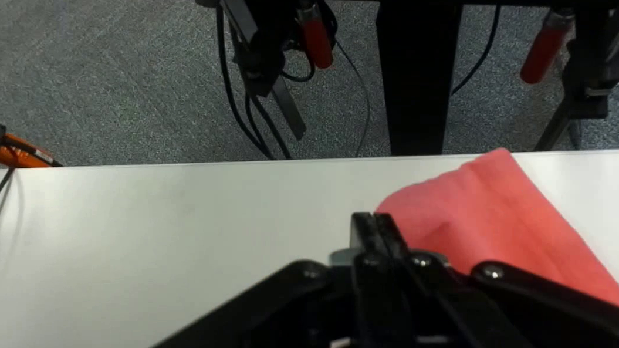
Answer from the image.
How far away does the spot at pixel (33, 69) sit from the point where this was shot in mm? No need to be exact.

Approximately 1575 mm.

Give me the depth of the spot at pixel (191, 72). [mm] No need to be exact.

Maybe 1379 mm.

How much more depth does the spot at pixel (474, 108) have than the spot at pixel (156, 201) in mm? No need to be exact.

Approximately 779 mm.

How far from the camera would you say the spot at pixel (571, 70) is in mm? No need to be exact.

I'd say 288 mm.

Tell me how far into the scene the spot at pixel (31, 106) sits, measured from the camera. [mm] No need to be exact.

1508 mm.

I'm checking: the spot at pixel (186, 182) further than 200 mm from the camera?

Yes.

